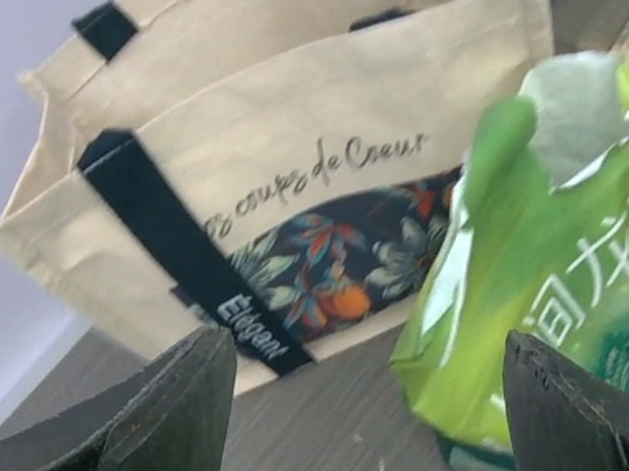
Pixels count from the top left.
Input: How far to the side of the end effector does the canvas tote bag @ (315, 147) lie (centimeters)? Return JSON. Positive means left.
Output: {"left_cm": 3.6}
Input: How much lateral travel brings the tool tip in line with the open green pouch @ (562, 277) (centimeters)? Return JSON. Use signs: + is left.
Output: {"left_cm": -9.2}
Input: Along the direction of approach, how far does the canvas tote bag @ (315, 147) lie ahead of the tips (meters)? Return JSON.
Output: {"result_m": 0.234}
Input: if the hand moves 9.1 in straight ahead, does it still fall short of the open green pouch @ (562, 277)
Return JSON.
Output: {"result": false}
